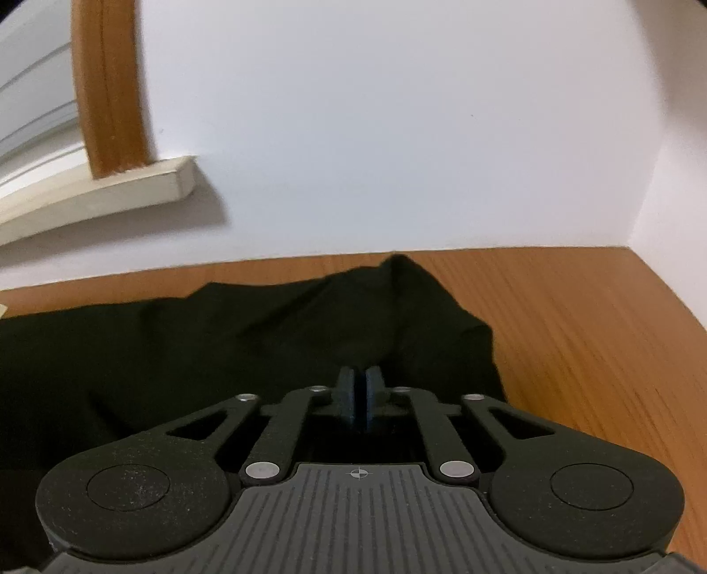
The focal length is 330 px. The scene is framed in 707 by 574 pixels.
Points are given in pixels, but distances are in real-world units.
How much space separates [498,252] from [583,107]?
201mm

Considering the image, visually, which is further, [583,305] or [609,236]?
[609,236]

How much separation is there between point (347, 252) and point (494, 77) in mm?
227

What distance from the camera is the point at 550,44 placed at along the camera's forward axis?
0.211 m

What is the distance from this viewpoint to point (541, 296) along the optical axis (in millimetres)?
260

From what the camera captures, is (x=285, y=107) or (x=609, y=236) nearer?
(x=285, y=107)

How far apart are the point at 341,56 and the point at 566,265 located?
0.973ft

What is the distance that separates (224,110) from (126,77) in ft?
0.329

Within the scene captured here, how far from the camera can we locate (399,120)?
0.843 ft

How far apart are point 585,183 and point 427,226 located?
8.46 inches

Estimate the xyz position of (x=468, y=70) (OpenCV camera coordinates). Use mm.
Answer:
(94, -204, 232)

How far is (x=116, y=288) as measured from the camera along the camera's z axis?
25.9cm

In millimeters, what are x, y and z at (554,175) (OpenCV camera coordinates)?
(216, -140, 308)

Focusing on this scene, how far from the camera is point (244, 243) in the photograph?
30.6cm

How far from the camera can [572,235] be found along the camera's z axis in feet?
1.188

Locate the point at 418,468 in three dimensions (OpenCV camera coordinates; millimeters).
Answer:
(11, 33, 58)

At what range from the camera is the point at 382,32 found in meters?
0.203

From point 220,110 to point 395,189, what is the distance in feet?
0.571

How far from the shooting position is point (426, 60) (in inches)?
8.80

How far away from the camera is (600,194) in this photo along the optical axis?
0.328m

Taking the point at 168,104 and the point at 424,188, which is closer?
the point at 168,104
